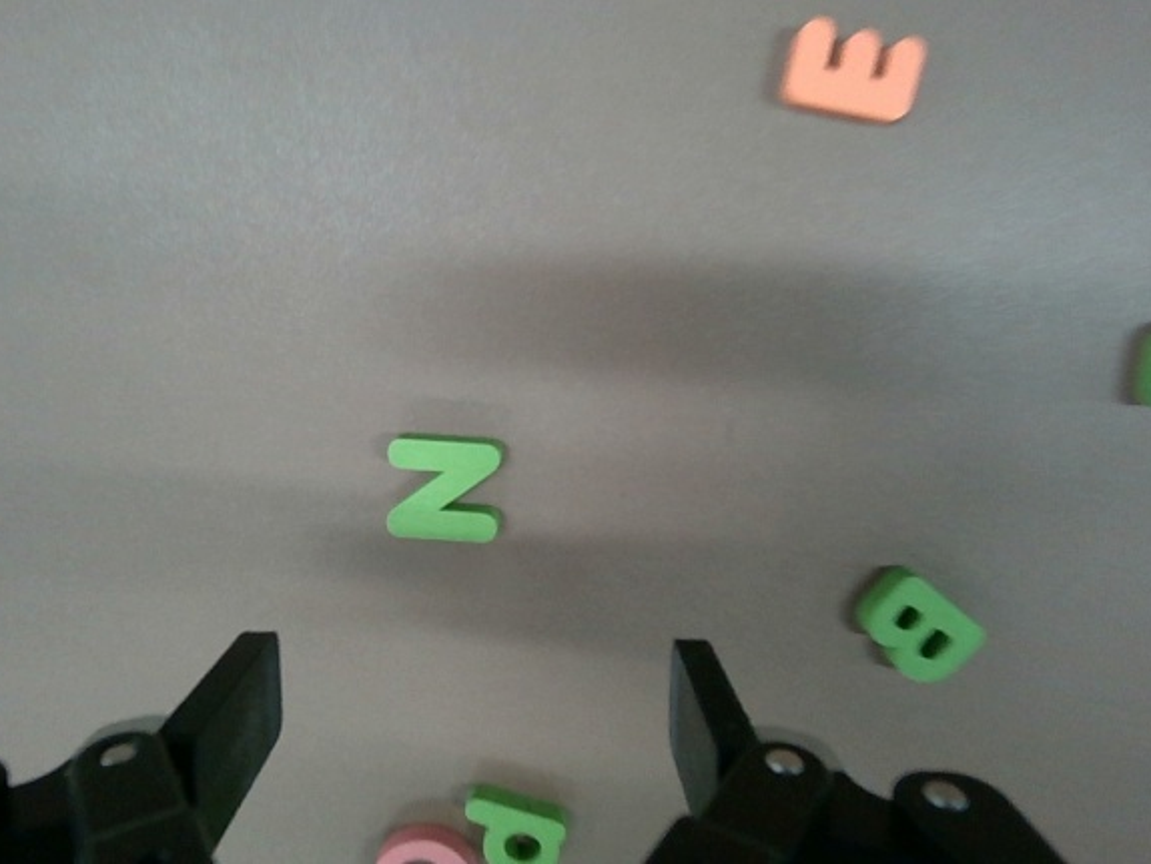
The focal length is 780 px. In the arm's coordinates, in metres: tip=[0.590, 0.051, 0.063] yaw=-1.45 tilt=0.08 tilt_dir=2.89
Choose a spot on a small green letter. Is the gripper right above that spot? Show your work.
Small green letter: at (430, 514)
Going straight down, the gripper lands at: (495, 564)
Gap right in the picture ~ -0.018 m
Gap up in the picture ~ 0.017 m
Picture right, in the arm's axes = (cos(yaw), sin(yaw)) = (cos(-1.45), sin(-1.45)) = (0.121, -0.993)
Picture up, in the arm's axes = (-sin(yaw), cos(yaw)) = (0.993, 0.121)
Move = gap right * picture right + gap up * picture up = -0.018 * (0.121, -0.993) + 0.017 * (0.993, 0.121) = (0.015, 0.020) m
New position = tip + move = (0.590, 0.051) + (0.015, 0.020) = (0.605, 0.071) m
Distance to move = sqrt(0.015**2 + 0.020**2) = 0.025 m
Lined up (within 0.02 m)? 0.025 >= 0.02, so no
